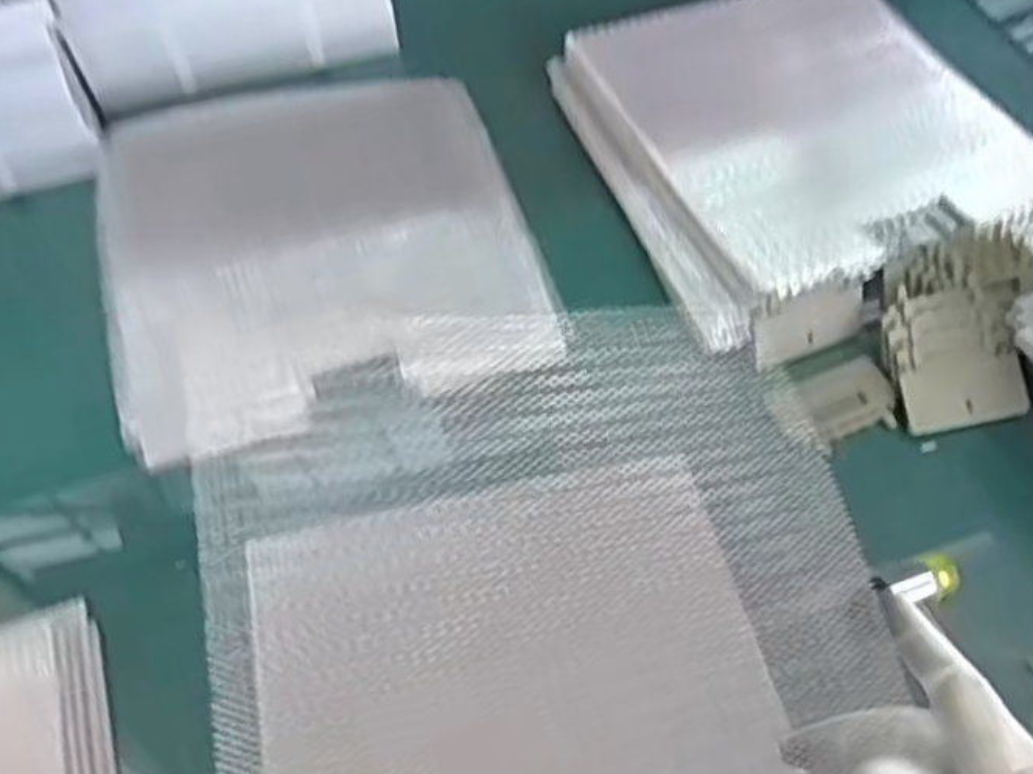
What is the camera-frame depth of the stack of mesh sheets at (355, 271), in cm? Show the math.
Edges: (106, 338), (524, 217)
True size across the view ~ 31.7 cm
Size in the image = sqrt((524 - 106)**2 + (338 - 217)**2) = 435 px
Focal length ~ 1020 px
Depth = focal length * true size / size in the image = 1020 * 31.7 / 435 = 74.3 cm
